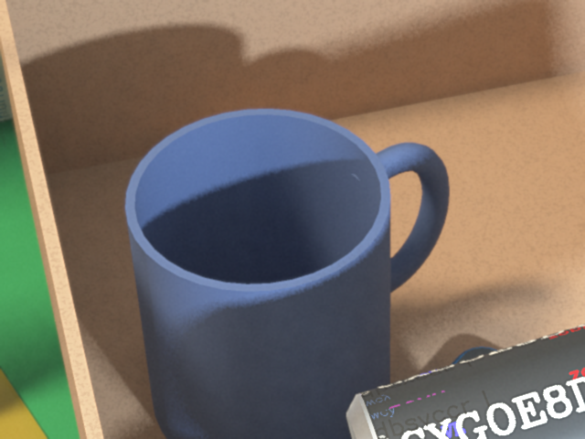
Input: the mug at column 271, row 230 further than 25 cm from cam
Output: Yes
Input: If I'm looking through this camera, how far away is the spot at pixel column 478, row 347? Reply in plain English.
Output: The camera is 63.0 cm from the spot at pixel column 478, row 347.
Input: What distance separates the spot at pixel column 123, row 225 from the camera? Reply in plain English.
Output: Somewhere near 69.1 cm.
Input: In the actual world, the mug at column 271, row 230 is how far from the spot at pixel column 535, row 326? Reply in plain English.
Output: That's roughly 10.3 cm.
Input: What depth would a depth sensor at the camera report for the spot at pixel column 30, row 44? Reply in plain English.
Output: Its depth is about 66.8 cm.
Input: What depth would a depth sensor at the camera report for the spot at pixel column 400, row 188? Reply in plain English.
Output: Depth: 70.0 cm.
